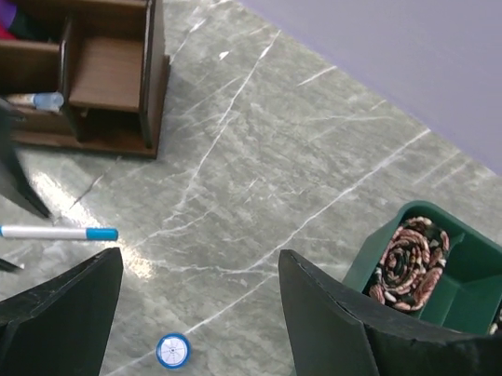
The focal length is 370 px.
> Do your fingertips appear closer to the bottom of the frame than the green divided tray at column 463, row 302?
no
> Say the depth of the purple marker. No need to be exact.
13 inches
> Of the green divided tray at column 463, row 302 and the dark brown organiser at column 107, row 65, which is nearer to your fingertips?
the dark brown organiser
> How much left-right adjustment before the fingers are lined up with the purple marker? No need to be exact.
left: 7 inches
